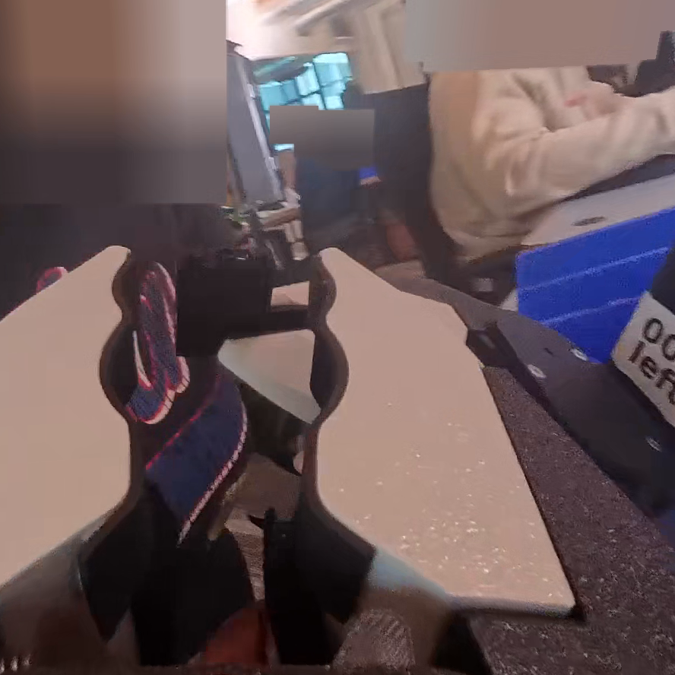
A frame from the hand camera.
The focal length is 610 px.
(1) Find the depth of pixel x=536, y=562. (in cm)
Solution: 7.3 centimeters
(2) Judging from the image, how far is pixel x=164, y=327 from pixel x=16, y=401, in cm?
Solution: 23.7 centimeters
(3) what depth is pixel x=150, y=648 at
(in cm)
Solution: 28.4 centimeters
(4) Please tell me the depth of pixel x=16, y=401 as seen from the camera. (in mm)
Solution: 80 millimeters
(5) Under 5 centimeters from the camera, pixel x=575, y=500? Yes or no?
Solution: no
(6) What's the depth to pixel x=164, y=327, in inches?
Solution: 12.3 inches
